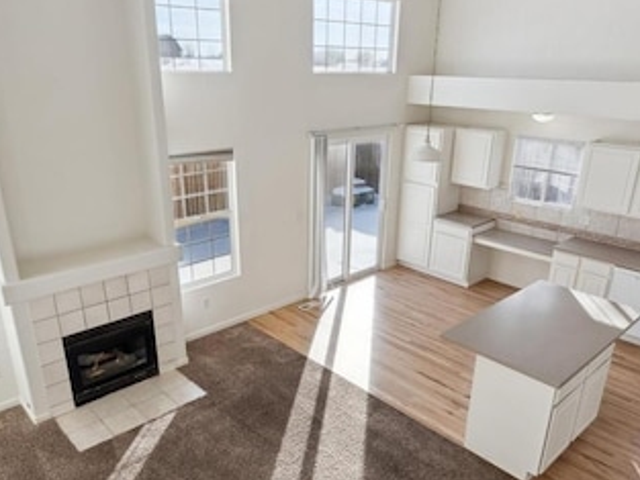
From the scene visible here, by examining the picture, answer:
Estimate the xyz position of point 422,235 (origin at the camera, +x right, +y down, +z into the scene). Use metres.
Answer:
(1.36, -0.04, 7.11)

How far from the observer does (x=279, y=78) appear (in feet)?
17.8

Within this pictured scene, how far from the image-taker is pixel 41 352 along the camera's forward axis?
406 centimetres

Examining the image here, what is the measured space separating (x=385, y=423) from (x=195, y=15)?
153 inches

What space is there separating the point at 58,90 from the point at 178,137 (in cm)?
107

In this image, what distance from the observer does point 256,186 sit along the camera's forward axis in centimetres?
551

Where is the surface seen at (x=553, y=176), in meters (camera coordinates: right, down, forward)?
(2.72, -0.73, 6.26)

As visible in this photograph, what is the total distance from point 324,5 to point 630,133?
3483 mm

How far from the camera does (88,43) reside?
410 cm

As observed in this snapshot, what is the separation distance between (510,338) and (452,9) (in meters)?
4.58

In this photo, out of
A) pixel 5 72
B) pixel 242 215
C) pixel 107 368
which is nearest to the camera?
pixel 5 72

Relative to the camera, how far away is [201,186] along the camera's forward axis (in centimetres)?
518

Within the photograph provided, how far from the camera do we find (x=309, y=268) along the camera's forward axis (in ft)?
20.5

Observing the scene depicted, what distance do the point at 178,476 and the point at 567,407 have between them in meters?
2.70

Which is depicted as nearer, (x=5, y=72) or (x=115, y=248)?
(x=5, y=72)

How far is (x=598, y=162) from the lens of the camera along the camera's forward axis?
555 cm

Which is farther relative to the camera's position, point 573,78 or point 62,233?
point 573,78

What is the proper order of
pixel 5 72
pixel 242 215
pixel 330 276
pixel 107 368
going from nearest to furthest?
pixel 5 72, pixel 107 368, pixel 242 215, pixel 330 276

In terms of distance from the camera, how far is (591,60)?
18.1 feet

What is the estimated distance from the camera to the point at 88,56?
4.12m

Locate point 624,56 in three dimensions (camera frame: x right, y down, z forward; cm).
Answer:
(299, -179, 532)

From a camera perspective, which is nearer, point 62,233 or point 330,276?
point 62,233

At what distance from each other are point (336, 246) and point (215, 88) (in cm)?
263
